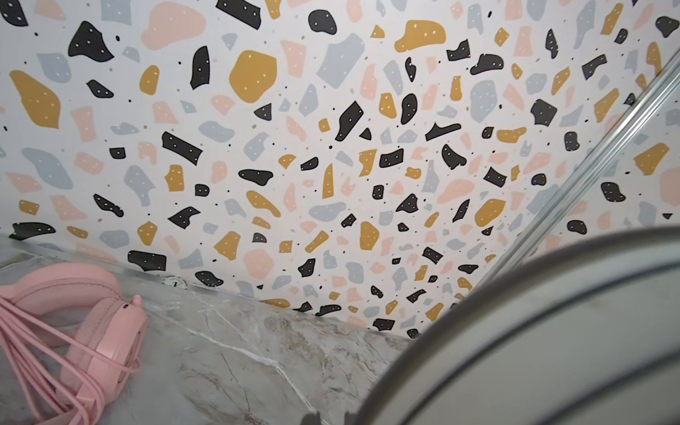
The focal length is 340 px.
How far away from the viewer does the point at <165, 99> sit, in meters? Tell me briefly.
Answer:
From the viewpoint of this photo, the point at <165, 99> is 0.454 m away.
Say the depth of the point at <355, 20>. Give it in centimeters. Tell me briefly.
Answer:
The estimated depth of the point at <355, 20> from the camera is 47.0 cm.
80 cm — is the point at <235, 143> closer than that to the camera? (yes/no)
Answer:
yes
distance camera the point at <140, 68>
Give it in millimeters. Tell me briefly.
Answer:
Measured from the camera, the point at <140, 68> is 430 mm away.
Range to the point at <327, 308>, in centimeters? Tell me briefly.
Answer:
The point at <327, 308> appears at a camera distance of 70.8 cm.
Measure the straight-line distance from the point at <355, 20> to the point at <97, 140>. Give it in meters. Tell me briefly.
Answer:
The straight-line distance between the point at <355, 20> and the point at <97, 140> is 0.368 m.
